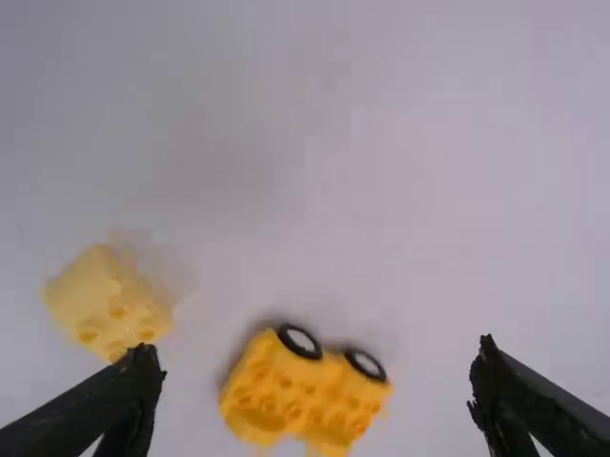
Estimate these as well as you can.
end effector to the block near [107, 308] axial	6 cm
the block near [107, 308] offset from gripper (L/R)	left 9 cm
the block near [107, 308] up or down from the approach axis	down
